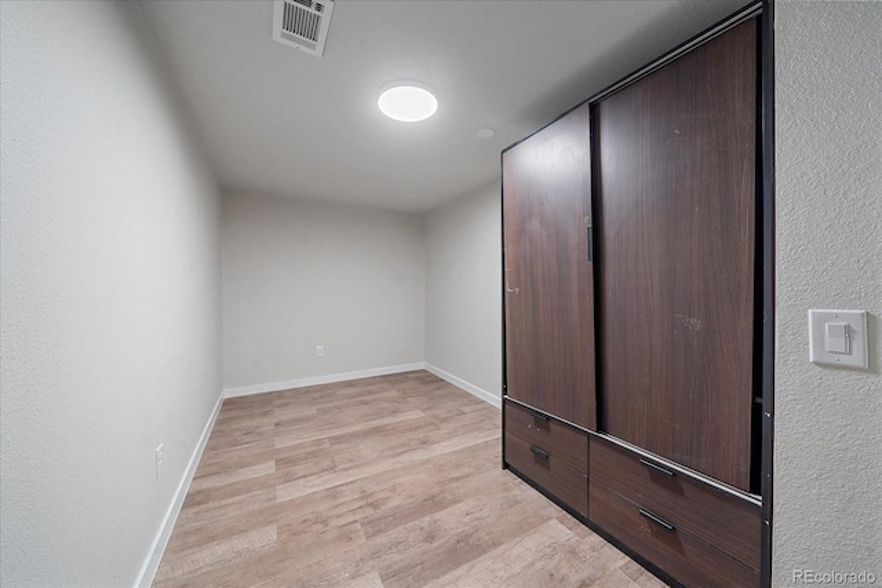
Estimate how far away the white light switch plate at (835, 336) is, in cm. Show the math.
Endpoints: (808, 339), (868, 339)
True span ≈ 13.9 cm
Span in the image = 868 − 808 = 60 px
Focal length ≈ 300 px
Distance from the camera = focal length × true span ÷ span in the image = 300 × 13.9 ÷ 60 = 69.5 cm
